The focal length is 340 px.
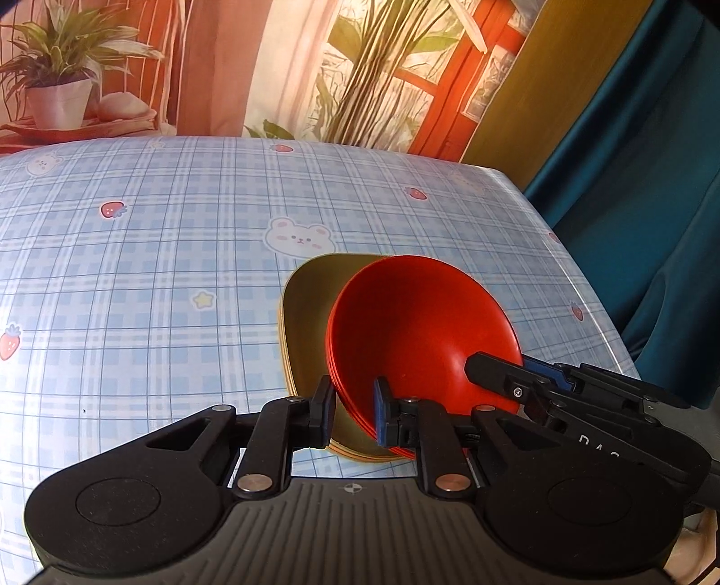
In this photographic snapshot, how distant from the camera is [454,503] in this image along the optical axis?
5.3cm

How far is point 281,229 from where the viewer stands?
0.291 m

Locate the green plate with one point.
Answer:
(311, 315)

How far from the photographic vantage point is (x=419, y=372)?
0.666 ft

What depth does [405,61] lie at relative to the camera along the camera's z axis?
39.9 cm

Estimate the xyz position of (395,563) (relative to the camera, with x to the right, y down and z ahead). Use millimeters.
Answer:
(6, 40, 39)

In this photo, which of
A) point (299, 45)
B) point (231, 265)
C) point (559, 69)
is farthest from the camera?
point (559, 69)

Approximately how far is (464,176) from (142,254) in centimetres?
46.5

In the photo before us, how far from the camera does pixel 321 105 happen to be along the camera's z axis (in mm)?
446

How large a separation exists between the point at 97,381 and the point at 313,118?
46.0 cm

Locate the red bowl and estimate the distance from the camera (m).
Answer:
[419, 333], 0.211 m

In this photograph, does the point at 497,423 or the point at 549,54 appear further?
the point at 549,54

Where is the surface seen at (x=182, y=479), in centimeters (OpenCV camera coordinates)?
(-3.5, 3.6, 5.5)

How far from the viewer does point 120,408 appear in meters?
0.161

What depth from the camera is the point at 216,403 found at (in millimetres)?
188

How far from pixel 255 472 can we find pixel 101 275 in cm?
23.1

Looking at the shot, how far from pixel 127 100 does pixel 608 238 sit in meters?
0.783

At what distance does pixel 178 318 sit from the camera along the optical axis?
210mm

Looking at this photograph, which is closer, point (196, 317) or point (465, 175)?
point (196, 317)
